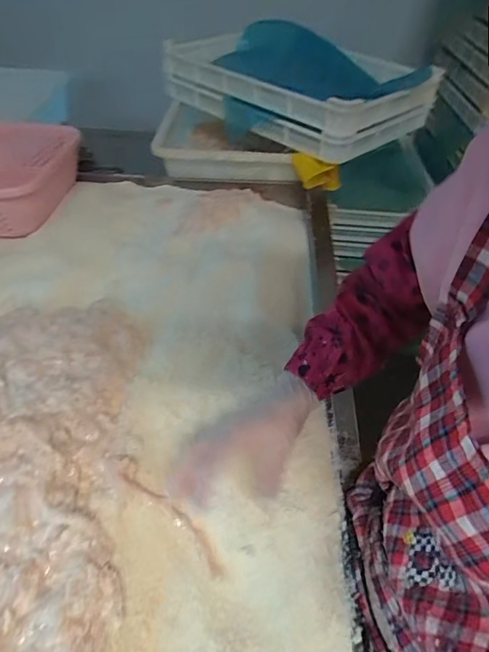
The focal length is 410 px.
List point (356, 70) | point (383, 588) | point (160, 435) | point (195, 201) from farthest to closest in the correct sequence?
1. point (356, 70)
2. point (195, 201)
3. point (160, 435)
4. point (383, 588)

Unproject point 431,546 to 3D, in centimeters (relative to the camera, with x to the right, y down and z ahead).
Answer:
(13.1, 15.5, 29.2)

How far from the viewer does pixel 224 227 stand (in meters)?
0.77

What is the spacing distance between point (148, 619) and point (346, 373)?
0.955 feet

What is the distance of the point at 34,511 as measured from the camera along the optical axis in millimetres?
390

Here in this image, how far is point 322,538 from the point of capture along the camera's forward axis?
1.339 ft

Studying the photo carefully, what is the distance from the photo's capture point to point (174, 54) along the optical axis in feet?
3.42

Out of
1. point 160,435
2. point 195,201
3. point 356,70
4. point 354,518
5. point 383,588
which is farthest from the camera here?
point 356,70

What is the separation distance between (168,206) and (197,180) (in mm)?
164

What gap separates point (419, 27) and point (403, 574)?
1614 millimetres

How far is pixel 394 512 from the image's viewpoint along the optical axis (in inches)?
13.15

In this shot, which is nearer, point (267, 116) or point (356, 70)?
point (267, 116)

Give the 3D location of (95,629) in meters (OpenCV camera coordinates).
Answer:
(-0.123, 0.251, 0.343)

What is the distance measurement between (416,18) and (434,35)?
0.277 ft

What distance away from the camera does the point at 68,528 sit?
14.93 inches

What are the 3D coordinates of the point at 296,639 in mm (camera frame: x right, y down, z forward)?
(46, 275, 366)

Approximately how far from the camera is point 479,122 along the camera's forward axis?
1182mm

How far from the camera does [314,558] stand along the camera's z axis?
39.7cm

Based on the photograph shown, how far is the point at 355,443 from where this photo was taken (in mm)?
574

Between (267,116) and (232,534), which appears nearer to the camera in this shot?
(232,534)

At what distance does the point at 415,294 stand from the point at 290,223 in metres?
0.47

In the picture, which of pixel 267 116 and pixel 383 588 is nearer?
pixel 383 588

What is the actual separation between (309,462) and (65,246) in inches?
21.04
